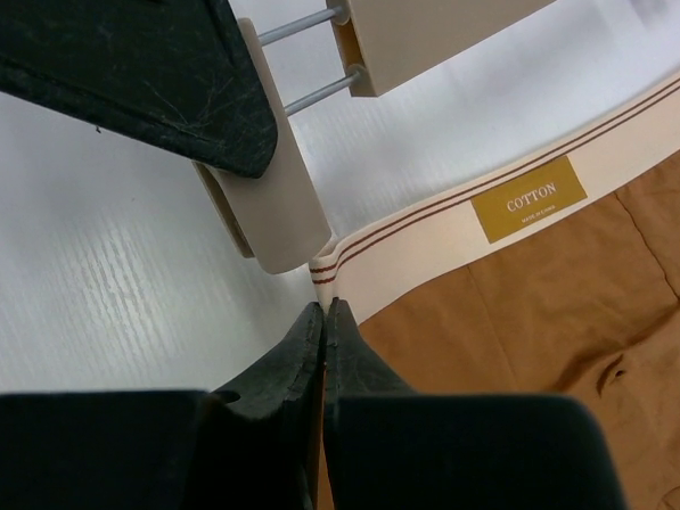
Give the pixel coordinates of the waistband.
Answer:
(325,276)

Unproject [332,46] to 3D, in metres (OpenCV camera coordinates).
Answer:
(-0.004, -0.099, 0.211)

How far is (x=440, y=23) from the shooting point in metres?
0.122

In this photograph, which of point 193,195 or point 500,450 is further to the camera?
point 193,195

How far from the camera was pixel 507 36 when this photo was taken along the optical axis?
22.6 cm

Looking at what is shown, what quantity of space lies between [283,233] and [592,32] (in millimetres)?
227

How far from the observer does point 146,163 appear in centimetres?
19.2

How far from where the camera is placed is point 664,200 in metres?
0.223

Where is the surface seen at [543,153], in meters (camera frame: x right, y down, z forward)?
(0.100, -0.050, 0.219)

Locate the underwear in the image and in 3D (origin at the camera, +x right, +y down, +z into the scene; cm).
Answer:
(524, 307), at (8.4, 2.4, 20.5)

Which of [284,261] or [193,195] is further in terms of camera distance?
[193,195]

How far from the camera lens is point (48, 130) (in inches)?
7.41

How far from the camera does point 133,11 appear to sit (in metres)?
0.068

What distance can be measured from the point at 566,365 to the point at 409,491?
0.666ft

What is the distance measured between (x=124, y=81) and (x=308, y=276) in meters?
0.133

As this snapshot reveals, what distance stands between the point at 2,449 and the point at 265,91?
7.1 centimetres

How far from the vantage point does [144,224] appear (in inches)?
7.43

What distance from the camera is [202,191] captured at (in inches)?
7.64

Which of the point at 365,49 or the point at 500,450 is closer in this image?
the point at 500,450
